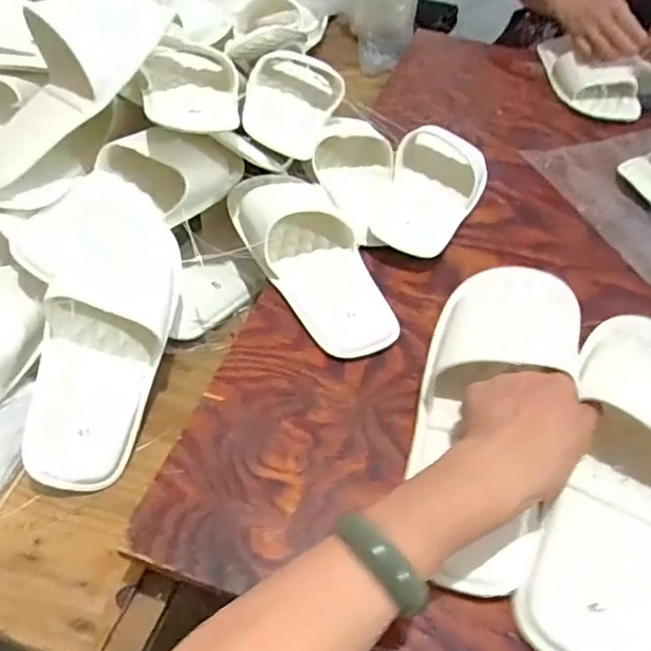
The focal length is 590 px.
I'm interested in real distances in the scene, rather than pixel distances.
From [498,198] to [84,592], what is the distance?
53.8cm

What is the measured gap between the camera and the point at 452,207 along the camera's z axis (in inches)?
23.84

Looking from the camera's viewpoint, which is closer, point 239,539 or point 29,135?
point 239,539

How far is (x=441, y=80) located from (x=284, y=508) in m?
0.668

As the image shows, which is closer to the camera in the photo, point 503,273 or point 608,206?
point 503,273

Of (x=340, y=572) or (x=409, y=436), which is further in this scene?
(x=409, y=436)

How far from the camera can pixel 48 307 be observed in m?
0.447

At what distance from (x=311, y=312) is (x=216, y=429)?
135mm

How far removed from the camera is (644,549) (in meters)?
0.379

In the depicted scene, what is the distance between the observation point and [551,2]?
86.6 cm

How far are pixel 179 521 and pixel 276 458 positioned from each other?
0.078m

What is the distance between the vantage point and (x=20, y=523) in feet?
1.421

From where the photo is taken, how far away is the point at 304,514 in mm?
400

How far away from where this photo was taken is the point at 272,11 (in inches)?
31.19

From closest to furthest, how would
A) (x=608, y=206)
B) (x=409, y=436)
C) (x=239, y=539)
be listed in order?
1. (x=239, y=539)
2. (x=409, y=436)
3. (x=608, y=206)

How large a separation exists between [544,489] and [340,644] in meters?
0.144

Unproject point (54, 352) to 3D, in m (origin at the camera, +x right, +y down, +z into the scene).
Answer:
(-0.208, 0.021, 0.455)

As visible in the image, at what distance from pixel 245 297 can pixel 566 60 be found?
588 mm

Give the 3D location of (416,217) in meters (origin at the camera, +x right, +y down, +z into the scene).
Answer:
(0.090, -0.107, 0.581)

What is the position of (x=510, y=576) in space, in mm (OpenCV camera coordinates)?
(116, 157, 367)

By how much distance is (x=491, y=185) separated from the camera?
0.660 m

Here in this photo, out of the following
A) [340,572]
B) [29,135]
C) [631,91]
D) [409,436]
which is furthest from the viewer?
[631,91]

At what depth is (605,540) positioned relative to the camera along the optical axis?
382 millimetres
